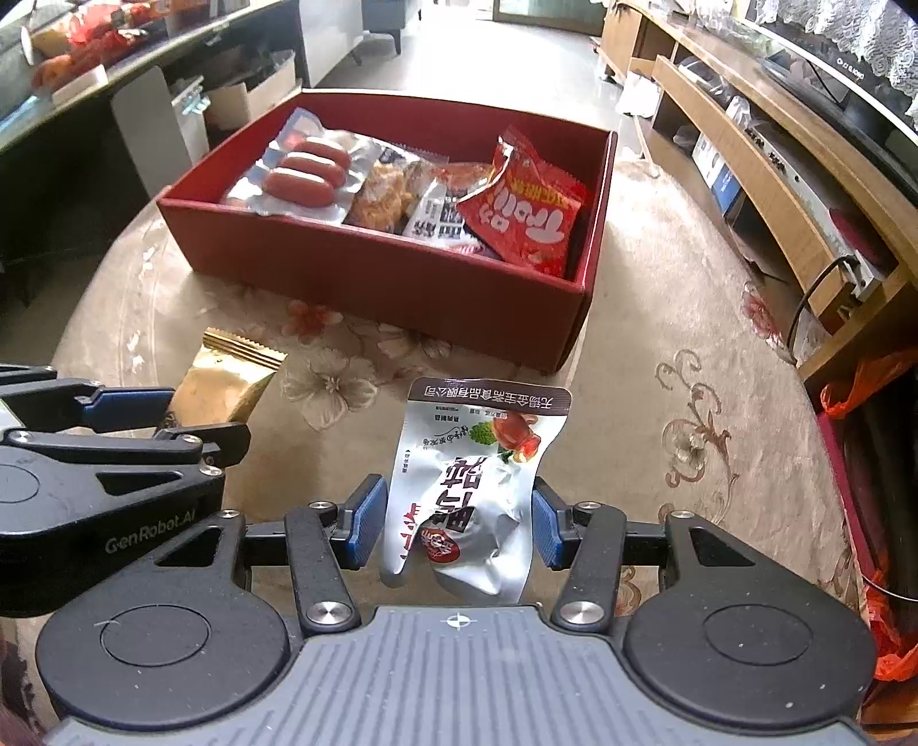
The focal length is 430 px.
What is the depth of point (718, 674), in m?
0.038
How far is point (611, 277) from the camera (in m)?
0.267
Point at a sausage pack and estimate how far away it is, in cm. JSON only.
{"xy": [473, 441], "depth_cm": 14.0}
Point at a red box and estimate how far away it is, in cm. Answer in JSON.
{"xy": [508, 311], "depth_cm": 19.7}
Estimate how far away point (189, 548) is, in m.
0.072
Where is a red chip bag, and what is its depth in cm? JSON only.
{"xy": [524, 213], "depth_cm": 22.4}
